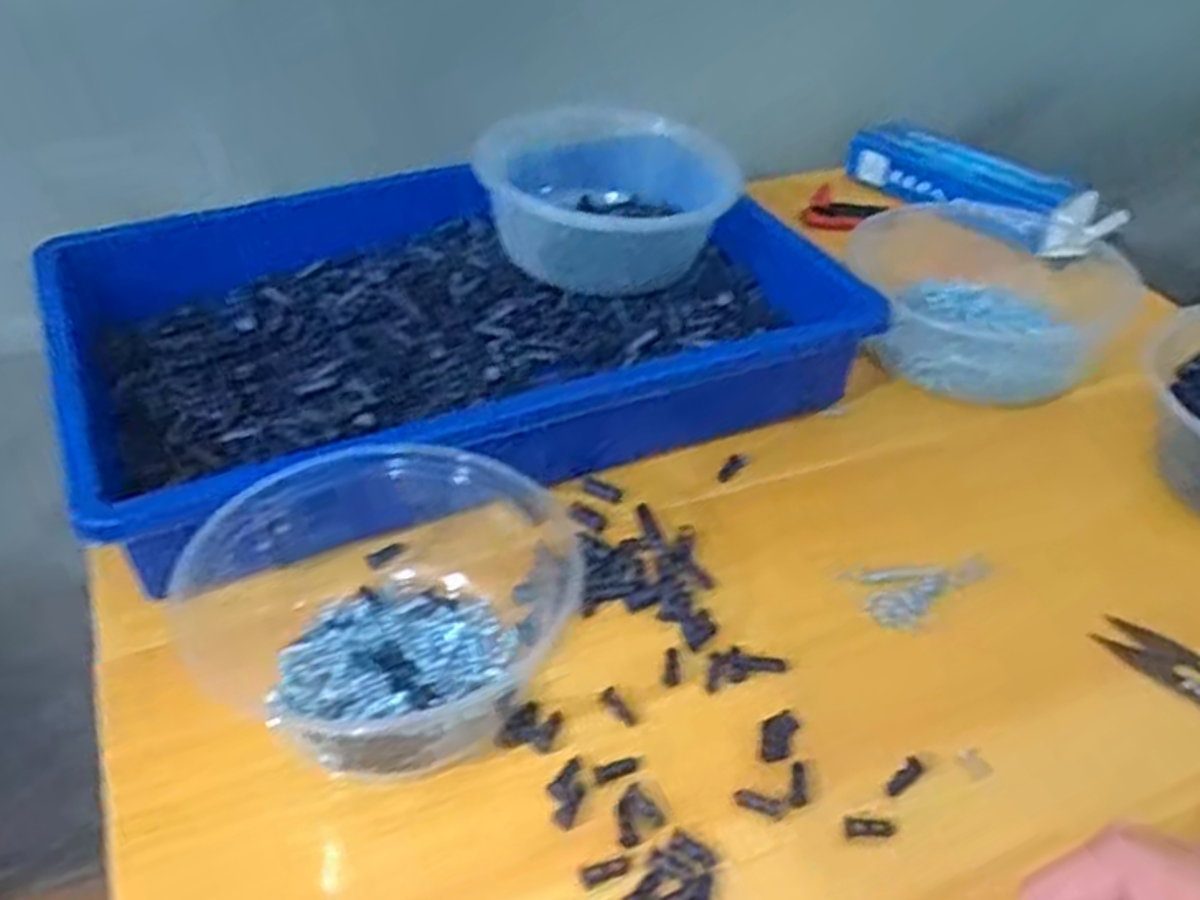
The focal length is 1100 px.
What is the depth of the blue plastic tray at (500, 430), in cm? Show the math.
Endpoints: (64, 462), (882, 300)
Real span ≈ 42.5 cm
Span in the image = √((882 - 64)² + (462 - 300)²) = 834 px
Distance from the camera = focal length · real span / span in the image = 1100 · 42.5 / 834 = 56.1 cm
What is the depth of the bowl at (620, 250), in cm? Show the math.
Endpoints: (476, 178), (743, 178)
Real span ≈ 15.2 cm
Span in the image = 743 - 476 = 267 px
Distance from the camera = focal length · real span / span in the image = 1100 · 15.2 / 267 = 62.6 cm
